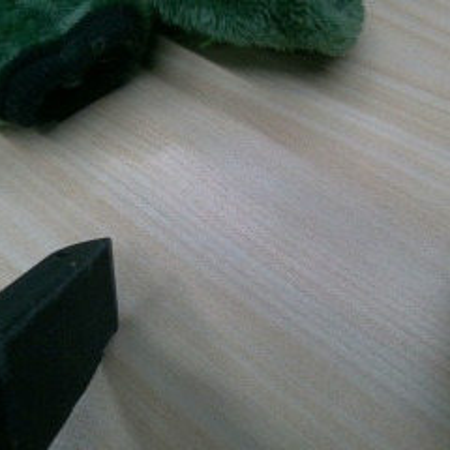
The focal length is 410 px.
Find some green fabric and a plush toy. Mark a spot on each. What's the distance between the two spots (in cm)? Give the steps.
Green fabric: pixel (314, 25), depth ≈ 12.1 cm
Plush toy: pixel (15, 60), depth ≈ 10.8 cm
Difference across the image ≈ 8.3 cm
Depth difference = 12.1 − 10.8 = 1.3 cm
Distance = √(difference across the image² + depth difference²) = √(8.3² + 1.3²) = 8.4 cm
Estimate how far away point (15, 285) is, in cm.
6.2
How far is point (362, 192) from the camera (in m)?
0.12
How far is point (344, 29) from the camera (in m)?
0.12
